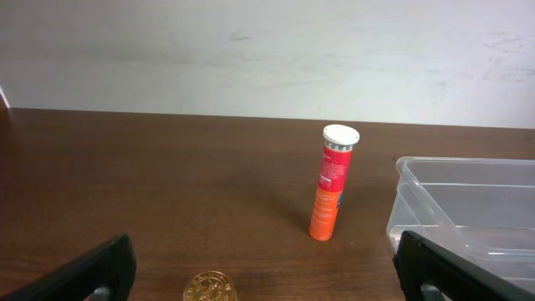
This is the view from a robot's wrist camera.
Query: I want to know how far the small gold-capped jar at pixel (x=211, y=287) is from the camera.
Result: 25.7cm
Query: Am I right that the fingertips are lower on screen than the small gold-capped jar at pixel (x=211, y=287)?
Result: no
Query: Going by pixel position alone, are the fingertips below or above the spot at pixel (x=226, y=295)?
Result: above
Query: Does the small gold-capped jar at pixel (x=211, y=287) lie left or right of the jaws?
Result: left
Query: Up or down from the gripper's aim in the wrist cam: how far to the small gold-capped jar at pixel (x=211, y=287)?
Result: down 15.7cm
